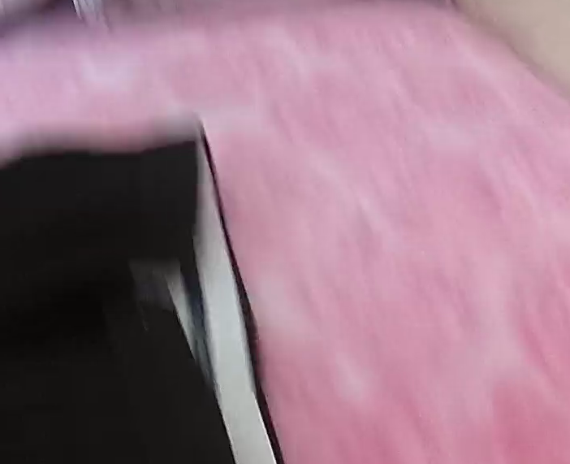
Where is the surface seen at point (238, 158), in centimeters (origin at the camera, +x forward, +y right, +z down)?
(47.5, -3.5, -5.7)

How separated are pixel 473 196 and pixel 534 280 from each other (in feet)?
0.297

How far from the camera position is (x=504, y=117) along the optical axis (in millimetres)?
574

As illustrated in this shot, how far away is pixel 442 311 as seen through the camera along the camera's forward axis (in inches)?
14.91

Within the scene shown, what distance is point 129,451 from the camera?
28.3 centimetres

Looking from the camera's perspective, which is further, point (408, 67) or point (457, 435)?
point (408, 67)

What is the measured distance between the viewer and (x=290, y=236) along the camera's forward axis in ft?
1.361

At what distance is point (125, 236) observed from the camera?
38.8cm

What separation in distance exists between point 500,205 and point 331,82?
20.5 centimetres

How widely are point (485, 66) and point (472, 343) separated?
1.294 ft

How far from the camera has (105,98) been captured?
21.01 inches

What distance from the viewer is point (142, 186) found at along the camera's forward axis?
0.416 metres

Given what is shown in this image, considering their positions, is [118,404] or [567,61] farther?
[567,61]

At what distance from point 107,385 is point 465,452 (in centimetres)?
20.1

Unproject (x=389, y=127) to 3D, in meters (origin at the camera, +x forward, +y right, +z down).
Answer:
(0.531, 0.094, -0.094)

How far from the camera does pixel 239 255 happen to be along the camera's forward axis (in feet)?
1.296

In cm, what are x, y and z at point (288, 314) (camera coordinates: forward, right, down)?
(36.3, 0.2, 4.9)

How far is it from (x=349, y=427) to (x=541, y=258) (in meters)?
0.219

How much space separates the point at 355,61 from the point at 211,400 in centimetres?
42.4

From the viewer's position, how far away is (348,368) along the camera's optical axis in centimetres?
33.8

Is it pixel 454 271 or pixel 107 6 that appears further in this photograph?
pixel 107 6
